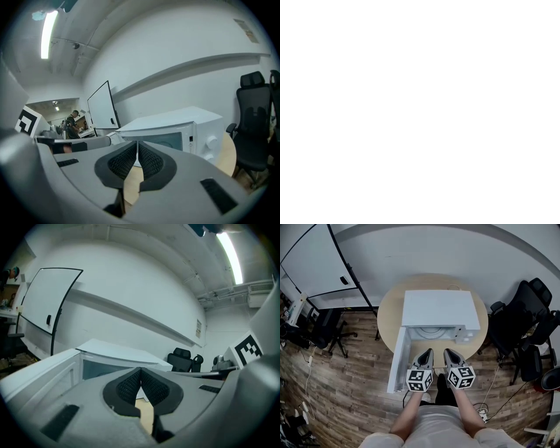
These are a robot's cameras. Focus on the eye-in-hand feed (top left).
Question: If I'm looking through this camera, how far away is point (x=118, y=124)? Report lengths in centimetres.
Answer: Around 118.0 centimetres

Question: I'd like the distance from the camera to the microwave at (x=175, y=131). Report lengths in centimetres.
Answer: Around 21.1 centimetres

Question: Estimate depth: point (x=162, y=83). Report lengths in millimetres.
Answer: Around 884 millimetres

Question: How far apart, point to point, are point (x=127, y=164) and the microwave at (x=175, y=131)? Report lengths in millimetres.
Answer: Around 194 millimetres

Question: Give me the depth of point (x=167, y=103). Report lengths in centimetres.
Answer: Around 90.8 centimetres

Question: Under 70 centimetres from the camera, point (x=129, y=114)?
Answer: Nope

